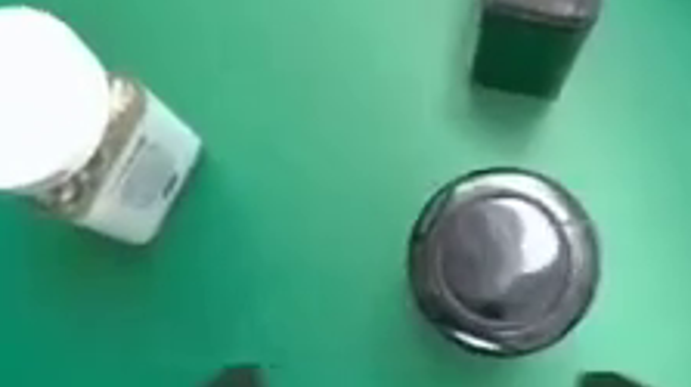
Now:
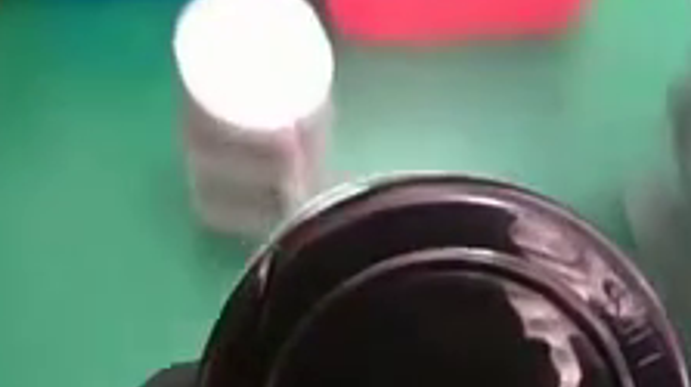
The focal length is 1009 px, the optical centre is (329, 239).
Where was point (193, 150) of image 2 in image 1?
out of view
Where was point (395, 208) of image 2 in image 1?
moved
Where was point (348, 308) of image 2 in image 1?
moved
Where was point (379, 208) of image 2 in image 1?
moved
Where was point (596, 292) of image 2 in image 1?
moved
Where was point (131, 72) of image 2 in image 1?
out of view
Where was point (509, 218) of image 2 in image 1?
moved
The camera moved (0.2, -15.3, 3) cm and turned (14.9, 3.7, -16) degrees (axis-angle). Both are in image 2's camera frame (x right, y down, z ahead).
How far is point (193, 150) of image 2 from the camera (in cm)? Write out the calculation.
Same point in image 1: out of view, so can't triangulate
Depth by eye ≈ 33.2 cm
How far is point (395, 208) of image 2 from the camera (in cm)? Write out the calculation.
Same point in image 1: it moved, so can't triangulate
Depth by eye ≈ 8.9 cm
